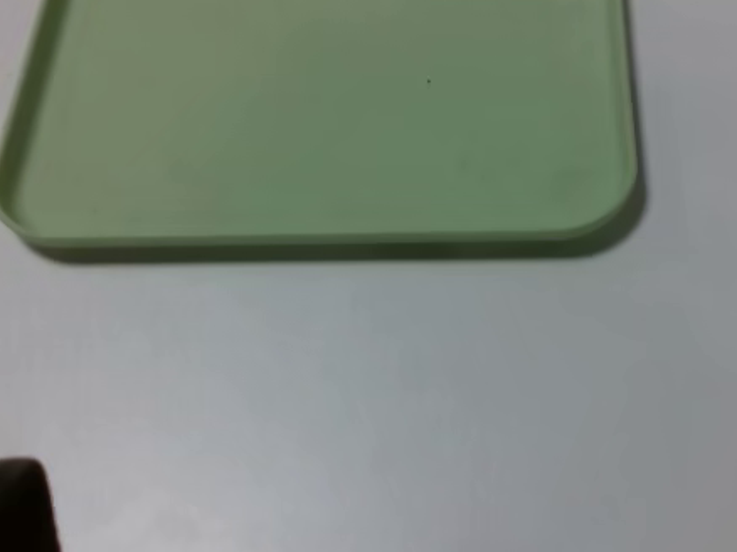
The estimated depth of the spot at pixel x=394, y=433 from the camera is 34.5 centimeters.
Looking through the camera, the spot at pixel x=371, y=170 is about 39.1 centimeters away.
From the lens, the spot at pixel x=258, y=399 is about 35.7 centimeters away.
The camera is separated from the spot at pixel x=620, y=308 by 35.7 centimeters.
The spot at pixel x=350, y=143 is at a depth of 39.8 centimeters.
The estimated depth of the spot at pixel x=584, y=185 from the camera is 37.9 centimeters.
